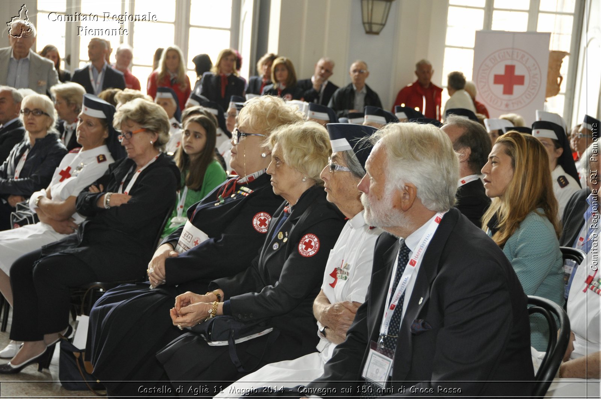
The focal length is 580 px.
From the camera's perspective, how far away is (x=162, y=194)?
3.38 metres

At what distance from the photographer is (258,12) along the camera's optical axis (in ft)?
24.2

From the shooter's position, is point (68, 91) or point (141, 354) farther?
point (68, 91)

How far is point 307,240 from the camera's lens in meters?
2.28

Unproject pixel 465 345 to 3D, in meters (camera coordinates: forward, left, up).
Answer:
(1.40, -0.40, -0.35)

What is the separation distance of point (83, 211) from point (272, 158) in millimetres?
1542

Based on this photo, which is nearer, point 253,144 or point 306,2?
point 253,144

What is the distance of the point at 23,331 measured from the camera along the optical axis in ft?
10.5

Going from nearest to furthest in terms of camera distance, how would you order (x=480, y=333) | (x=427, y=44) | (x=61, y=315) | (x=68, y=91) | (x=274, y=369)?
(x=480, y=333)
(x=274, y=369)
(x=61, y=315)
(x=68, y=91)
(x=427, y=44)

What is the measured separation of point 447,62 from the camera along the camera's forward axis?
7.08 m

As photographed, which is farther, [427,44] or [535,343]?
[427,44]

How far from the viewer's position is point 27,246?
3729mm

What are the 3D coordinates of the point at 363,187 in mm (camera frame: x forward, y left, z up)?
(1728, -187, 37)

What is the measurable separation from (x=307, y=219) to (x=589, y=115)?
4.45 metres

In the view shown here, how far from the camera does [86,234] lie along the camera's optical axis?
3.45 meters

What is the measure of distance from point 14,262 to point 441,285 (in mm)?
2820

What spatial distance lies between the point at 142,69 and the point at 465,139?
4763 mm

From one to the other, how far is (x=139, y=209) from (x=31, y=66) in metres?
1.96

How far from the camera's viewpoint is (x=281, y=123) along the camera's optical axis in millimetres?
2912

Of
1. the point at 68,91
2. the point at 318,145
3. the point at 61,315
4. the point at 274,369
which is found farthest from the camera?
the point at 68,91

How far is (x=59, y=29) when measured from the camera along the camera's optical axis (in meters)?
4.37

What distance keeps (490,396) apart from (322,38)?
6704 mm

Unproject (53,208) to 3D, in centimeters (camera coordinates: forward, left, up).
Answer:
(383, 162, -6)
